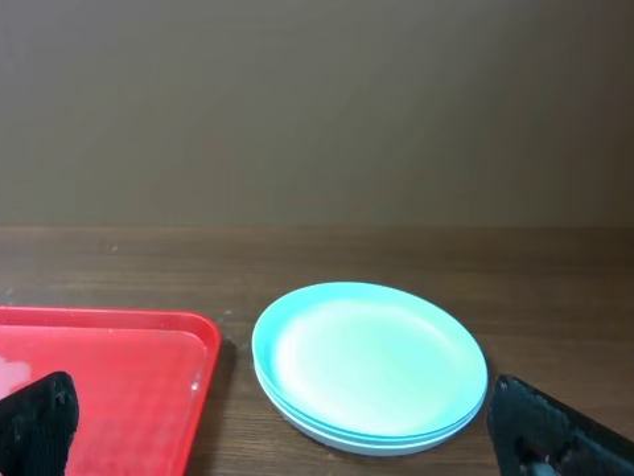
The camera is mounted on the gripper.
1. Looking at this photo, what's the depth of the surface at 322,109? Reply in plain English.
The depth of the surface at 322,109 is 549 millimeters.
2. Using depth, how far is the surface at 263,158 from the surface at 288,192? Reply in plain English.
The direct distance between the surface at 263,158 and the surface at 288,192 works out to 60 millimeters.
3. Depth ordering question: the surface at 388,283 in front of the surface at 263,158 relative to the camera?
yes
4. depth of the surface at 288,192
Reply in plain English.
From where the picture was taken, the surface at 288,192 is about 600 millimeters away.
5. what depth is the surface at 152,250 at
Reply in plain English.
The distance from the camera to the surface at 152,250 is 553 millimeters.
6. Estimate the distance from the camera to the surface at 412,82. Reply in plain English.
Measured from the camera, the surface at 412,82 is 537 millimeters away.
7. Check whether the distance from the camera to the surface at 172,44 exceeds 1000 millimeters.
no
